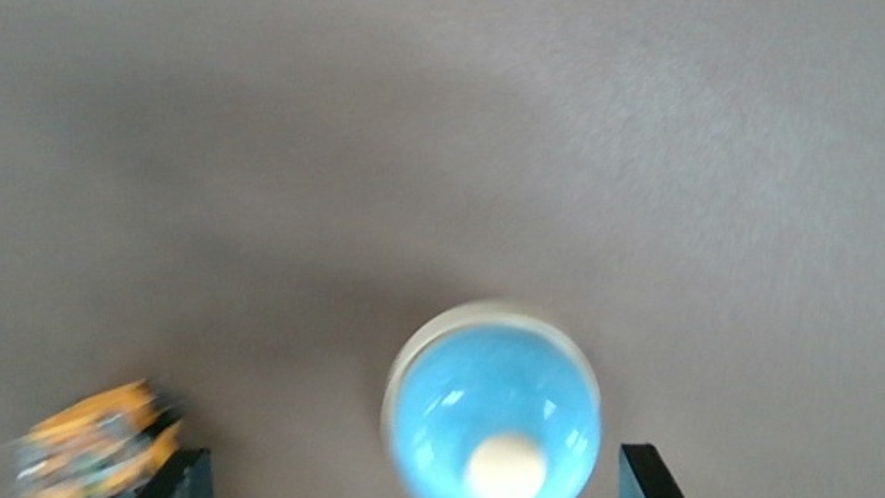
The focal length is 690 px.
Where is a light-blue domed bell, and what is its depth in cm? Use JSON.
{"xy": [489, 413], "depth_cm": 17.9}
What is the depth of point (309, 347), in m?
0.21
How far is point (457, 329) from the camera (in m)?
0.20
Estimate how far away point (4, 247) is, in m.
0.20
